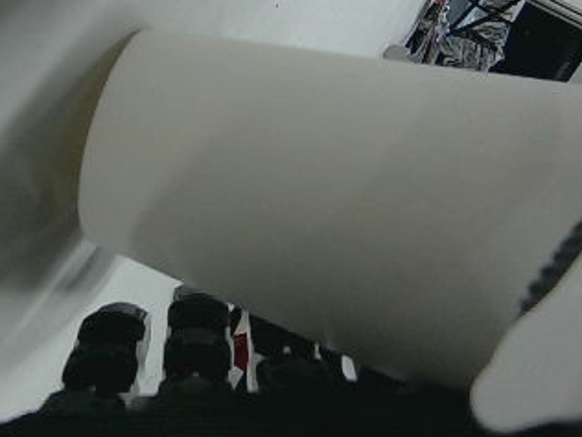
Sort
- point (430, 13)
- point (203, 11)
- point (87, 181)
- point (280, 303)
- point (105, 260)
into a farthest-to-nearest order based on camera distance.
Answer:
point (430, 13)
point (105, 260)
point (203, 11)
point (87, 181)
point (280, 303)

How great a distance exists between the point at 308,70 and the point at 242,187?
22mm

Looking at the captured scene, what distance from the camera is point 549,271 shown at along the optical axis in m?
0.090

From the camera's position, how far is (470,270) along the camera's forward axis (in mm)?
115

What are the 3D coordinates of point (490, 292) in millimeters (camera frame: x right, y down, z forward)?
(26, 9, 115)

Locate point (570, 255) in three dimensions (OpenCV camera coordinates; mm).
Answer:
(27, 3, 89)

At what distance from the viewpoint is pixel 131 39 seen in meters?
0.186

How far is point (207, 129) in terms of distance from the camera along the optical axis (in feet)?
0.433

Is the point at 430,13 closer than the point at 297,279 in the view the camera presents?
No

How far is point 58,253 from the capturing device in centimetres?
22.1

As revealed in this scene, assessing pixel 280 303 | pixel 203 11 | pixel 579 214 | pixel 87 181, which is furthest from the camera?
pixel 203 11

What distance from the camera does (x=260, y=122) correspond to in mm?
129

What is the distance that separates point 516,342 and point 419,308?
38mm

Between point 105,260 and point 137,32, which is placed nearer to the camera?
point 137,32

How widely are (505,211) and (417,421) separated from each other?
1.34 inches

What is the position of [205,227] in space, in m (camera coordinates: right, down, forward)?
(-0.013, 0.001, 0.134)

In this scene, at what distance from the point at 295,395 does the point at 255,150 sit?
4.4 centimetres

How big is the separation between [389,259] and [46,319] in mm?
150

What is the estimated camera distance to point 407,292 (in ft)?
0.392

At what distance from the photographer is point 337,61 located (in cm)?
13.6

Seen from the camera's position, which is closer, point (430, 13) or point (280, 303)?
point (280, 303)

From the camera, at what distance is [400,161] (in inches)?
4.71
